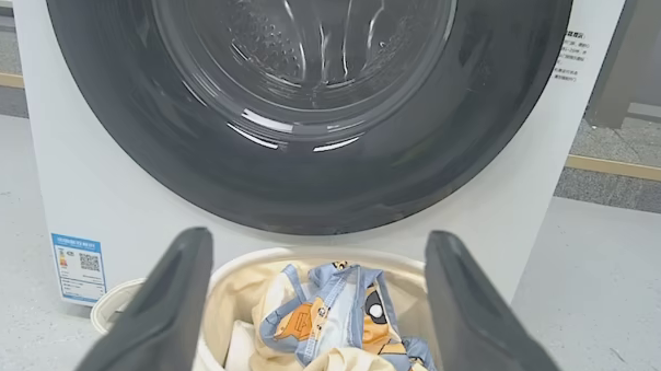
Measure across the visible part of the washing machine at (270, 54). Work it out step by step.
Physical size ≈ 61.1 cm
Edge pixels: (21, 54), (604, 54)
Apparent size = 604 − 21 = 583 px
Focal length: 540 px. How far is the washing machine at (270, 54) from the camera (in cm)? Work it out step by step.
Depth = focal length × physical size ÷ apparent size = 540 × 61.1 ÷ 583 = 56.6 cm
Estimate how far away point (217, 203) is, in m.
0.60
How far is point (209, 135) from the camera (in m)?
0.58
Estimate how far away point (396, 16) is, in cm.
53.6
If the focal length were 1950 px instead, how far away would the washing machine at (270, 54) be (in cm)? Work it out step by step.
Depth = focal length × physical size ÷ apparent size = 1950 × 61.1 ÷ 583 = 204.4 cm
